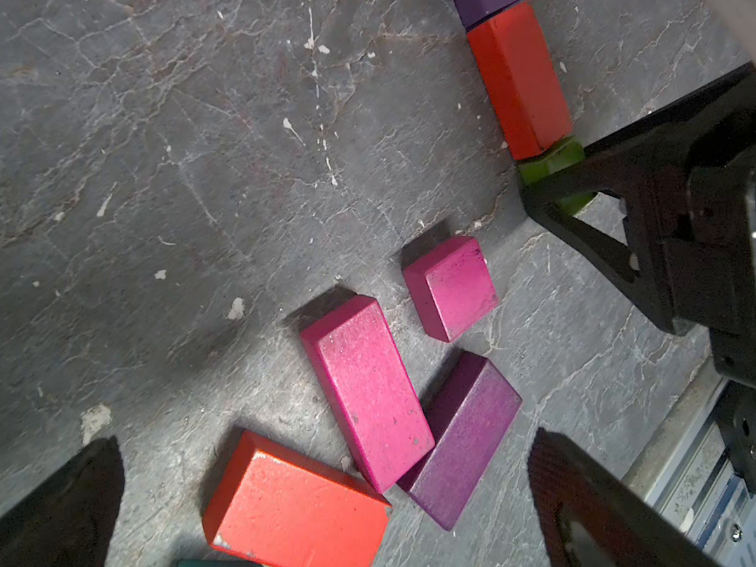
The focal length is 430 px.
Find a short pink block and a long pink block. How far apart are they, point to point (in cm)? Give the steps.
Short pink block: at (449, 282), depth ≈ 17.0 cm
Long pink block: at (347, 340), depth ≈ 15.1 cm
Gap across the image ≈ 4.5 cm
Depth gap = 17.0 - 15.1 = 1.9 cm
Total distance = √(gap across the image² + depth gap²) = √(4.5² + 1.9²) = 4.9 cm
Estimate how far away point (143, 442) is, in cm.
13.5
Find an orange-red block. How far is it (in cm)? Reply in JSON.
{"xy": [297, 517], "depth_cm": 14.1}
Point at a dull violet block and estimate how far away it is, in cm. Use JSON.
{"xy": [474, 406], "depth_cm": 17.6}
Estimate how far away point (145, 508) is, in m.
0.135
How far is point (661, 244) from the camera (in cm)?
12.4
